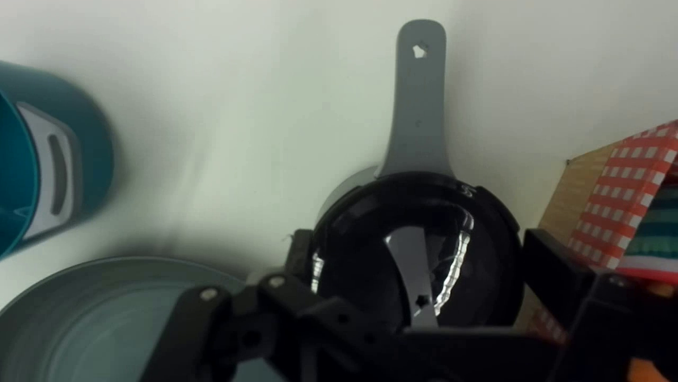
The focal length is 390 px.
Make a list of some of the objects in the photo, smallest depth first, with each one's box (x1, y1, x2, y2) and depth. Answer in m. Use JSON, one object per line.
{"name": "teal bucket", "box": [0, 62, 113, 258], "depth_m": 0.184}
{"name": "red checkered basket", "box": [530, 121, 678, 342], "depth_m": 0.186}
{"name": "gray plate", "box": [0, 257, 282, 382], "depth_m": 0.275}

